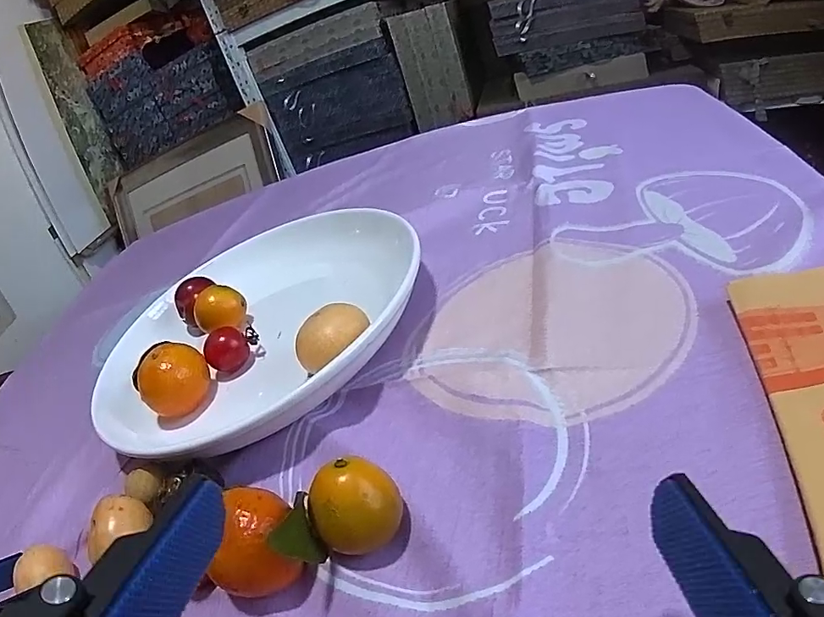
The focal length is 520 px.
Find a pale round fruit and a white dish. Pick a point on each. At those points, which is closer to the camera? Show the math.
Pale round fruit: at (339, 322), depth ~ 27.3 cm
White dish: at (362, 257), depth ~ 38.4 cm
Compare the depths: 27.3 < 38.4
Answer: pale round fruit
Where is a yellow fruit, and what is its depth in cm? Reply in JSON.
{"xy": [352, 498], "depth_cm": 18.3}
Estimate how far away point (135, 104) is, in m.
1.397
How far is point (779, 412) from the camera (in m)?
0.177
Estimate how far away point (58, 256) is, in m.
1.307
